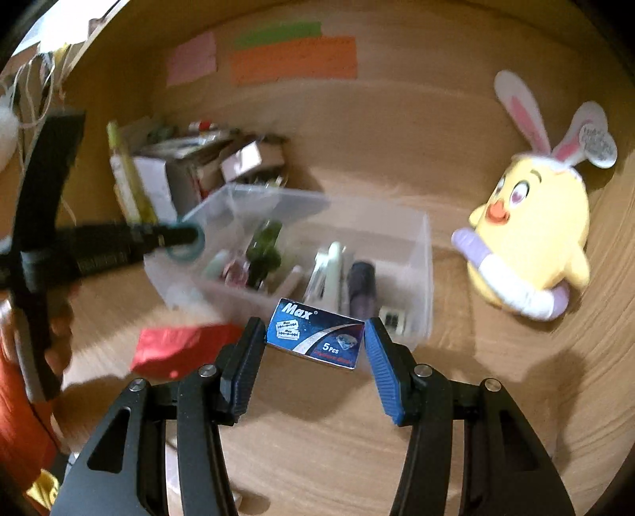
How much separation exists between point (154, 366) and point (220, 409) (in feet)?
0.607

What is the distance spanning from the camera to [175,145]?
30.8 centimetres

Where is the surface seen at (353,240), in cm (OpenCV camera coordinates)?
(4.8, -2.8, 29.4)

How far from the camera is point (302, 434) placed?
154 mm

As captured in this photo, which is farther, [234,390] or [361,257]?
[361,257]

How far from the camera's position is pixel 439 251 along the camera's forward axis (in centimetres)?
30.7

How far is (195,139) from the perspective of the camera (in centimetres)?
30.0

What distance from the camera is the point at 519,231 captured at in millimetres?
162

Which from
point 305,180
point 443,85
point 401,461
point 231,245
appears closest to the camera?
point 401,461

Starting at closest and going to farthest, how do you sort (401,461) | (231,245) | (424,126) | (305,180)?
(401,461), (424,126), (231,245), (305,180)

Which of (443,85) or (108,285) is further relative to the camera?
(108,285)

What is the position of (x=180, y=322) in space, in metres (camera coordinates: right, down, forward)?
(-0.146, 0.064, 0.235)

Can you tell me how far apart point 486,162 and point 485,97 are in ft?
0.296

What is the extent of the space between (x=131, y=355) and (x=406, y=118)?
1.424 feet

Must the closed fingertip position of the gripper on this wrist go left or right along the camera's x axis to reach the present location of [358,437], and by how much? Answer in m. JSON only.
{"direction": "right", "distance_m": 0.033}

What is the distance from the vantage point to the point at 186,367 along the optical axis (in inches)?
7.05

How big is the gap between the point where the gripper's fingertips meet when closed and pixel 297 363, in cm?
9.1

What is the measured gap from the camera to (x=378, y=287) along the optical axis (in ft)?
0.872

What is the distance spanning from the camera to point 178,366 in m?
0.181

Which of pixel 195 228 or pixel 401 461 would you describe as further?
pixel 195 228

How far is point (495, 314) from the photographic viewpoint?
22.2 cm

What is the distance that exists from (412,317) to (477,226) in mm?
140

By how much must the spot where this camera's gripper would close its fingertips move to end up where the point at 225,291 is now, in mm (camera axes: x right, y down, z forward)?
(-67, -16, 44)

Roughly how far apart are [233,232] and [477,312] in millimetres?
329

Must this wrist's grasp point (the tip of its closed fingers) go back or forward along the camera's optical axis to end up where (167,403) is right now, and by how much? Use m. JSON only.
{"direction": "back", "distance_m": 0.068}

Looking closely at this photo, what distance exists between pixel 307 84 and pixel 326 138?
0.088 m

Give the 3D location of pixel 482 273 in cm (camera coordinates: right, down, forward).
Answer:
(15.3, 0.9, 18.5)
